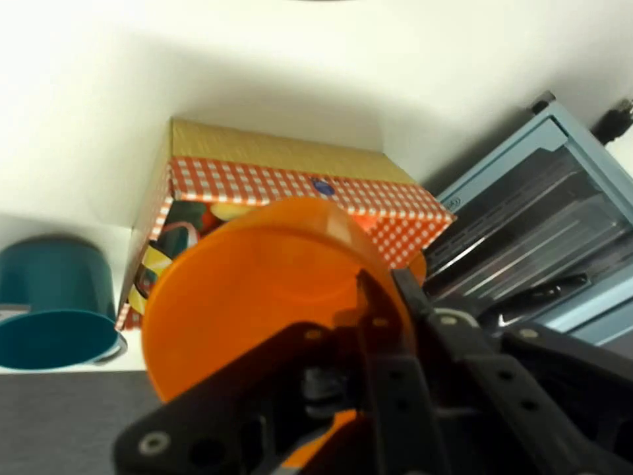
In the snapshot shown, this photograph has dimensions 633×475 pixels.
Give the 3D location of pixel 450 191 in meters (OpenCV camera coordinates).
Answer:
(0.145, -0.050, 0.534)

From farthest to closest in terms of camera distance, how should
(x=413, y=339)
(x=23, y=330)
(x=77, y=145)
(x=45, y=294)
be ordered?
(x=23, y=330)
(x=45, y=294)
(x=77, y=145)
(x=413, y=339)

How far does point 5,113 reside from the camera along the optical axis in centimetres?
32.2

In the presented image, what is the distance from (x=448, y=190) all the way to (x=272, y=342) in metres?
0.452

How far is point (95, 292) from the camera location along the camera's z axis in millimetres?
428

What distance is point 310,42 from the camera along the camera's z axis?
357 millimetres

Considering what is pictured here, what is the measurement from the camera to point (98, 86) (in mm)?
329

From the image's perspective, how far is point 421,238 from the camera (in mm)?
450

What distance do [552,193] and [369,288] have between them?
401 mm

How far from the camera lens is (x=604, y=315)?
1.493 ft

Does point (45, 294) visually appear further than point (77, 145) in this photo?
Yes

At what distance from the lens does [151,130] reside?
14.71 inches

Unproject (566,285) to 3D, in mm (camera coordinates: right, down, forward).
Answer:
(220, 42, 437)

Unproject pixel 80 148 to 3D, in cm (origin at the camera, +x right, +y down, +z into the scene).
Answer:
(-18.2, -6.8, 36.5)

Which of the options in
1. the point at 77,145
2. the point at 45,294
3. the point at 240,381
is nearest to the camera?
the point at 240,381

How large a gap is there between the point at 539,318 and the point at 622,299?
66mm

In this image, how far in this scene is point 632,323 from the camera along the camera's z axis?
0.457m

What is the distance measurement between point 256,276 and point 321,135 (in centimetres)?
26.4

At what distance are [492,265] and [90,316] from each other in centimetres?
41.7

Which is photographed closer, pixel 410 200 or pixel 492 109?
pixel 410 200

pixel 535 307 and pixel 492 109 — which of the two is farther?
pixel 492 109

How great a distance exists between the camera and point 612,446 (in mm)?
106

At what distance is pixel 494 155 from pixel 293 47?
0.829 feet
